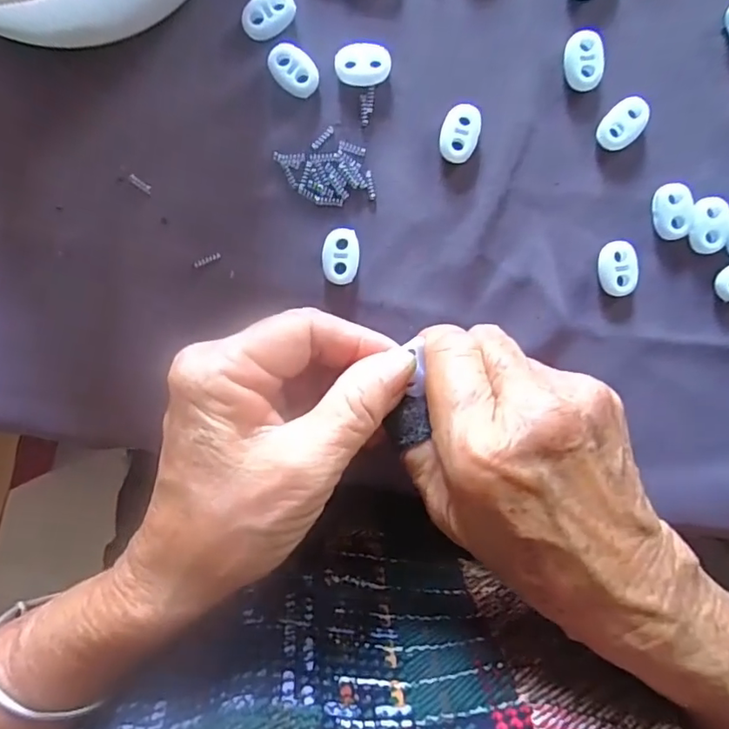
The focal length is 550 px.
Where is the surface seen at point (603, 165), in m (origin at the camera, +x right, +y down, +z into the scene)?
(0.101, -0.084, 0.230)

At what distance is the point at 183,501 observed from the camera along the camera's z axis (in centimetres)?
17.0

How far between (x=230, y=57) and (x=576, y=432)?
0.198 m

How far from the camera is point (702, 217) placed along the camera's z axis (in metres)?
0.226

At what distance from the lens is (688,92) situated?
227mm

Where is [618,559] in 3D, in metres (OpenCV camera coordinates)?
(0.081, 0.062, 0.175)

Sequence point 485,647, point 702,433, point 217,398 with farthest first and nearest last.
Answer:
point 702,433 → point 485,647 → point 217,398

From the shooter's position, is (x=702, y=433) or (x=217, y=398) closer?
(x=217, y=398)

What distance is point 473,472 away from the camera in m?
0.167

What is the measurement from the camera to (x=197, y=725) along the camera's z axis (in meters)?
0.181

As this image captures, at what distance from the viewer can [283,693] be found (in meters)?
0.187

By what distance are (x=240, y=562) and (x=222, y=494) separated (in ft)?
0.073

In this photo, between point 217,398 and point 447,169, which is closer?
point 217,398

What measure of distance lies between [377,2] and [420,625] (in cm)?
25.9

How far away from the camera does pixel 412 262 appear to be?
0.763ft

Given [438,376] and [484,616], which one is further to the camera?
[484,616]

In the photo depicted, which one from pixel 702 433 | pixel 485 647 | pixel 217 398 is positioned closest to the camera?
pixel 217 398

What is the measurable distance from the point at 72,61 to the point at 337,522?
0.231 meters

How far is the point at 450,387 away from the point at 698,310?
0.129m

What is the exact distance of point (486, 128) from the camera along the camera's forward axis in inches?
8.94

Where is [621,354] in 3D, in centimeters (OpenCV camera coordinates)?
(11.2, -0.4, 23.8)

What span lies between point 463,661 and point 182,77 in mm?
258

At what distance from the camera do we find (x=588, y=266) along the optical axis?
23.2cm
